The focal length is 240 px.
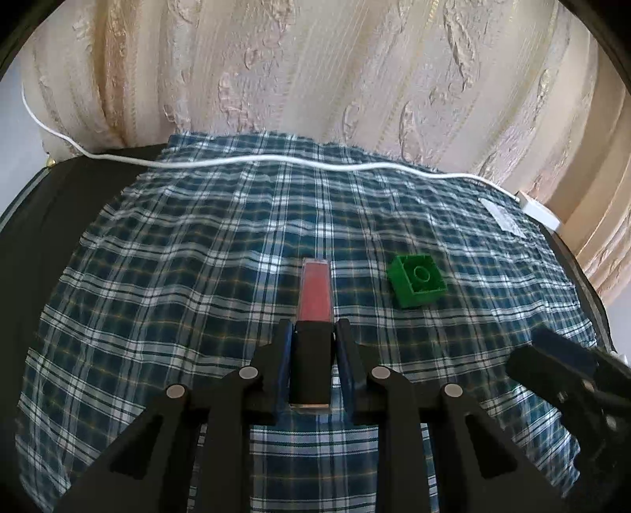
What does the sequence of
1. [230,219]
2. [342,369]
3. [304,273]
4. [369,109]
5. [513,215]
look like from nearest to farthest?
[342,369], [304,273], [230,219], [369,109], [513,215]

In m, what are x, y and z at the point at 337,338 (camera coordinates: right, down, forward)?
(0.012, 0.034, 0.107)

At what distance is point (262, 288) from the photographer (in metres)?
0.15

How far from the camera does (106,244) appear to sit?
146 mm

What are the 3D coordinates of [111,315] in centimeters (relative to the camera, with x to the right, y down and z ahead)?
(-13.1, 3.4, 11.6)

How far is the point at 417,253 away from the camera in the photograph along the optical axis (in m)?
0.19

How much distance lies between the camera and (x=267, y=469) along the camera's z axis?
0.08 meters

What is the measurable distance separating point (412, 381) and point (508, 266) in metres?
0.20

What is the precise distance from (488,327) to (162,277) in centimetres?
24.8

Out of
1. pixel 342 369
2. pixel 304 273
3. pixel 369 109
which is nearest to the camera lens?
pixel 342 369

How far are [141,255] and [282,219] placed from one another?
0.12 metres

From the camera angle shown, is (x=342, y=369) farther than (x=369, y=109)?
No

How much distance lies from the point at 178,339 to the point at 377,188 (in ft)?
0.79

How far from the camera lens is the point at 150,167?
23.3 centimetres

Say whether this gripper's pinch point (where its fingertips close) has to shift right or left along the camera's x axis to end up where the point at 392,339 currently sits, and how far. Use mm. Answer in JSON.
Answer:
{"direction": "right", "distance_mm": 51}

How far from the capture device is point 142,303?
0.418ft

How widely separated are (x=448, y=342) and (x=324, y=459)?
4.36 inches

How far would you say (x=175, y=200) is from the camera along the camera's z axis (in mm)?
196

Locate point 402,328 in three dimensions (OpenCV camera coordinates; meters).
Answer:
(0.060, 0.042, 0.147)

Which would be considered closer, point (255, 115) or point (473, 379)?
point (473, 379)

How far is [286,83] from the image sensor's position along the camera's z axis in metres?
0.24

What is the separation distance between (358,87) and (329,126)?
0.07 metres

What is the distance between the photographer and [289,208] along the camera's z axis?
0.21 metres

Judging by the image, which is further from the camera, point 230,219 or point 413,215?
point 413,215

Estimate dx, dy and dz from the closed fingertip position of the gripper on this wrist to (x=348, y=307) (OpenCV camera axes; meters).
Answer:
(0.024, -0.007, 0.020)

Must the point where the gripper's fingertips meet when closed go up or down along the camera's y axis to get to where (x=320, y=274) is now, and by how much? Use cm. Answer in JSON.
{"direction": "up", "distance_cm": 2.9}

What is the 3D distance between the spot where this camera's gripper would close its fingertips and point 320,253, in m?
0.07
